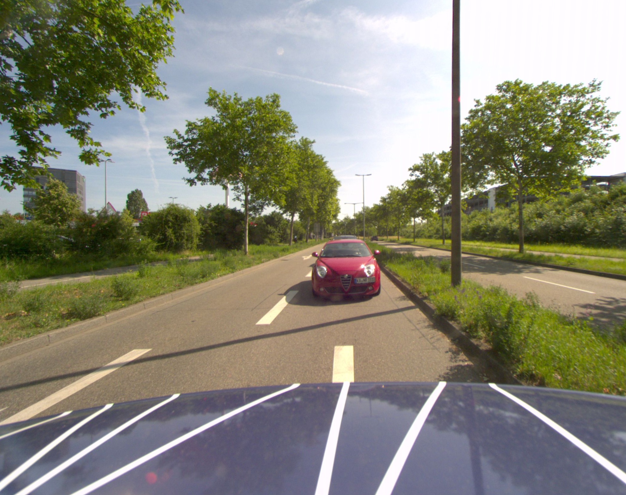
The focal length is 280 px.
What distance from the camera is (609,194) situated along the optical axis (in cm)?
2813

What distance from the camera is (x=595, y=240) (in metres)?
22.6

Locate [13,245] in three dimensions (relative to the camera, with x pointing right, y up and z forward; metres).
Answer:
(-12.50, 0.11, 13.74)

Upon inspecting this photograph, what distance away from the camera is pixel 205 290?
9598 millimetres

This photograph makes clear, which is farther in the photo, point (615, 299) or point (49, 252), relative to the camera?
point (49, 252)

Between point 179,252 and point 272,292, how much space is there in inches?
711

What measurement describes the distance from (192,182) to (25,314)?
483 inches

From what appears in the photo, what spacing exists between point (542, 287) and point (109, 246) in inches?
853

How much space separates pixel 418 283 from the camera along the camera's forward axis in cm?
651

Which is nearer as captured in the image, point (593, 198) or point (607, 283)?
point (607, 283)

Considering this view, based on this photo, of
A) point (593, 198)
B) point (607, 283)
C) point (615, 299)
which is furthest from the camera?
point (593, 198)

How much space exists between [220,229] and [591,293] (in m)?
28.2

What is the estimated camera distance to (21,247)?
46.1 ft

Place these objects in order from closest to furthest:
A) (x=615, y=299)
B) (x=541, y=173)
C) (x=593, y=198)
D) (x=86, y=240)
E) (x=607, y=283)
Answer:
(x=615, y=299), (x=607, y=283), (x=541, y=173), (x=86, y=240), (x=593, y=198)

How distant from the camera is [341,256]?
31.5 feet

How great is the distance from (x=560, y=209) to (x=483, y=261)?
83.9ft

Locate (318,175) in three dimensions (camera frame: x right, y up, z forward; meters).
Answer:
(0.88, 8.05, 31.73)

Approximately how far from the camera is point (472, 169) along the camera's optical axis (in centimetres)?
1720

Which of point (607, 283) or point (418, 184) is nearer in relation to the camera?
point (607, 283)

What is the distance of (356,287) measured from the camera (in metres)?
6.37

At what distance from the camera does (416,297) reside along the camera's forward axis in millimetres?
6402

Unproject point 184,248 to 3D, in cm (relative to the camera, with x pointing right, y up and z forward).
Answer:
(-1009, -7, 2429)

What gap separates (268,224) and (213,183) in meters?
36.5
